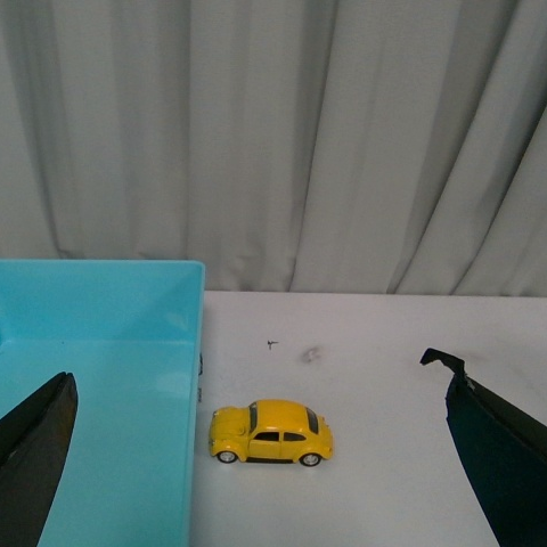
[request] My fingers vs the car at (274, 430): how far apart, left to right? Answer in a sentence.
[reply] The horizontal offset in the image from the tool tip to the car at (274, 430) is 1.6 in right.
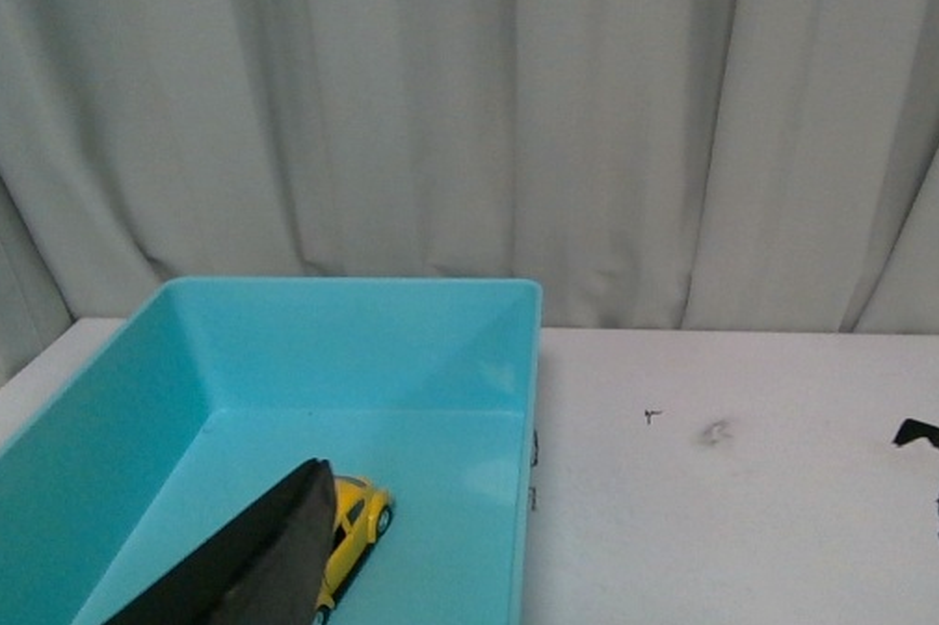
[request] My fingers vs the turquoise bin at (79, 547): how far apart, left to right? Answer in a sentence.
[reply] The horizontal offset in the image from the tool tip to the turquoise bin at (79, 547) is 10.0 in left.
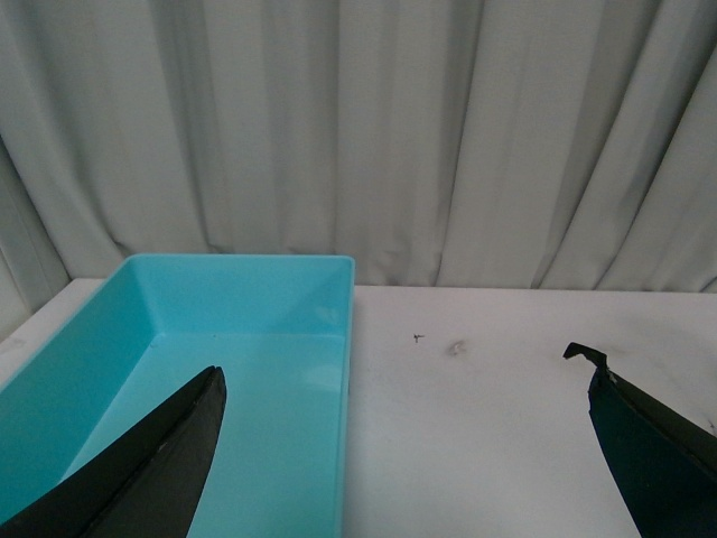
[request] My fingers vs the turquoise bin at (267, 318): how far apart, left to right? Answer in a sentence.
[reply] The horizontal offset in the image from the tool tip to the turquoise bin at (267, 318) is 4.4 in left.
